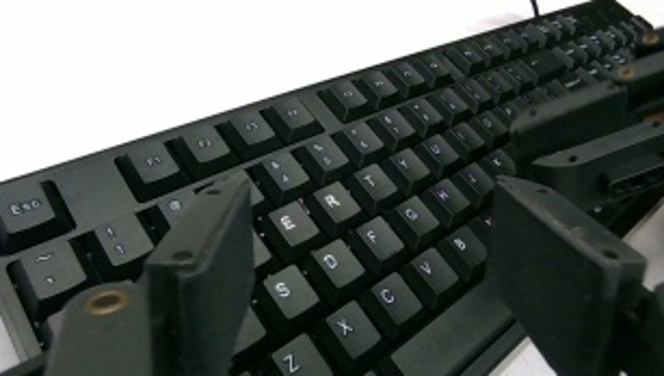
The camera is separated from the point at (x=349, y=230) by 16 cm.
Weighing the point at (x=197, y=251) against the point at (x=11, y=171) for camera distance, the nearer is the point at (x=197, y=251).
In this photo, of the point at (x=148, y=55) and the point at (x=193, y=368), the one closer to the camera is the point at (x=193, y=368).
